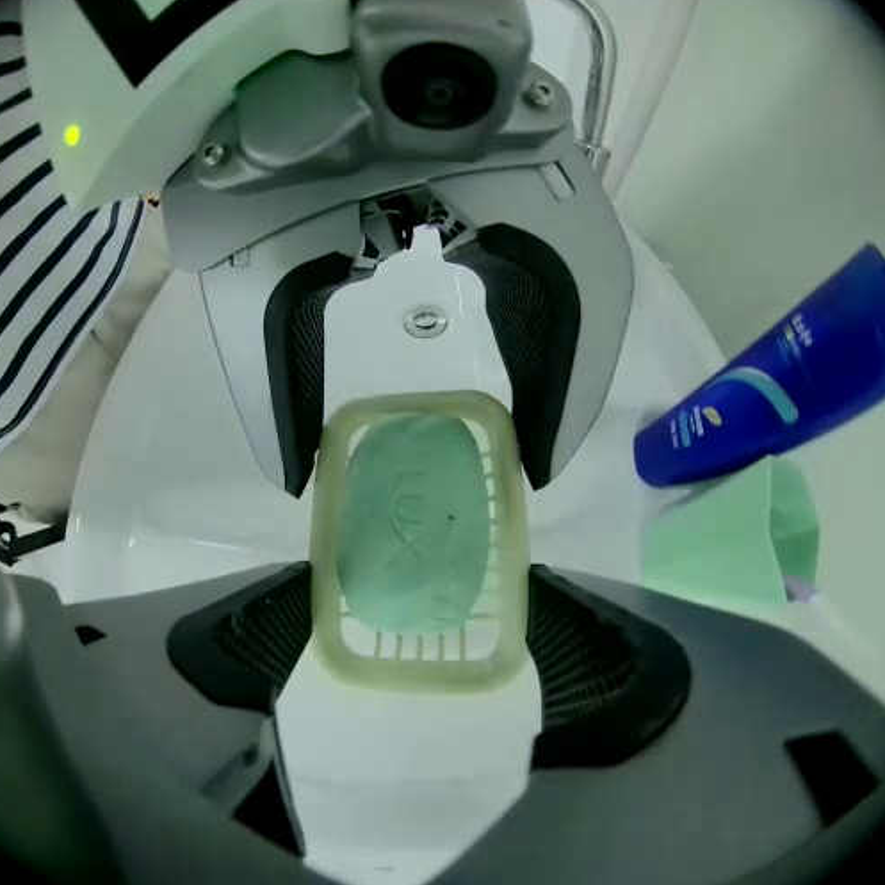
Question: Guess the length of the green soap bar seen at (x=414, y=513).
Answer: 7.3 centimetres

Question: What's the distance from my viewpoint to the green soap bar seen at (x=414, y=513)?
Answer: 8.1 centimetres

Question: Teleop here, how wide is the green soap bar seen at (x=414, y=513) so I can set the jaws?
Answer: 4.8 centimetres

